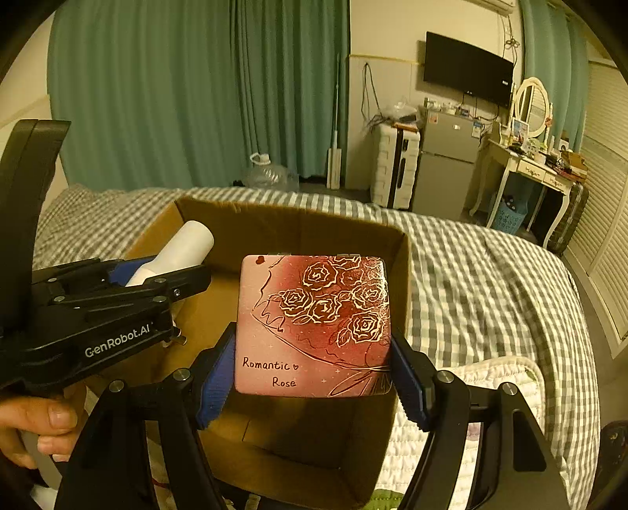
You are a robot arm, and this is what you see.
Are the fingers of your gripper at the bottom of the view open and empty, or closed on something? Closed on a tin
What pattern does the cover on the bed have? Checkered, grey and white
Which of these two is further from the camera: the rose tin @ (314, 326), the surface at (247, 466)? The surface at (247, 466), it's more distant.
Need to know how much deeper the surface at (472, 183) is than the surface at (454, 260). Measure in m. Looks like 1.26 m.
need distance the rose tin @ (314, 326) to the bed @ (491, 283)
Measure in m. Straight line: 0.27 m.
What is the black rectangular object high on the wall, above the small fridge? A television
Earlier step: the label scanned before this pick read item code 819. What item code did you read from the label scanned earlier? 819
